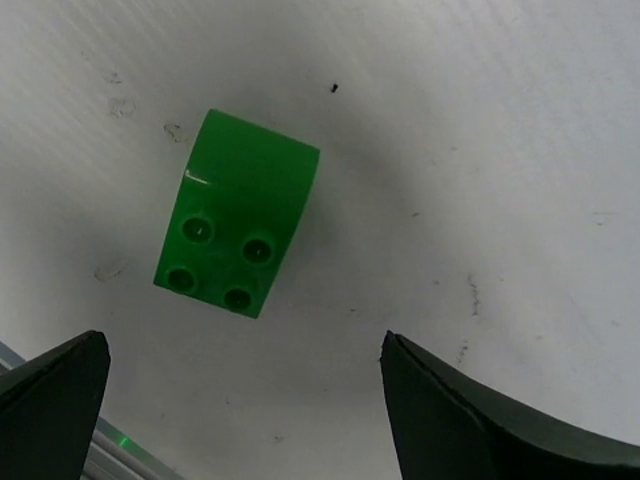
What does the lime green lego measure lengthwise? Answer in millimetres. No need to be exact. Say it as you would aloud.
forty-nine millimetres
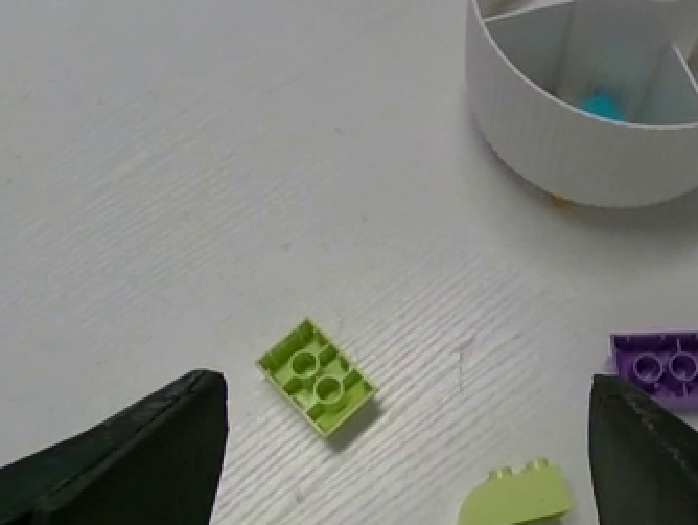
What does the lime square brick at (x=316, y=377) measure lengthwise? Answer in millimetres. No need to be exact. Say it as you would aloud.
forty-five millimetres
